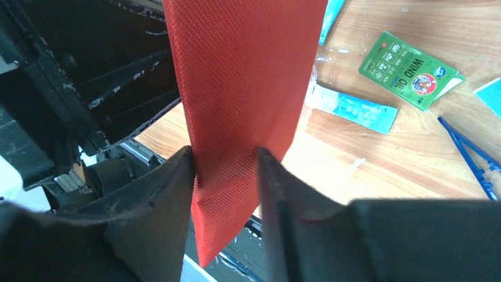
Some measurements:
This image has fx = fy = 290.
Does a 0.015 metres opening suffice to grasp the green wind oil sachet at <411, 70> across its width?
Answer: No.
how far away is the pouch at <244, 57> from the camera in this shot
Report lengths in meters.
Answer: 0.116
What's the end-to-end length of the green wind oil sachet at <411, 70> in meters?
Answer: 0.056
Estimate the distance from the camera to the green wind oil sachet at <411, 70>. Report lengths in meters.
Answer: 0.210
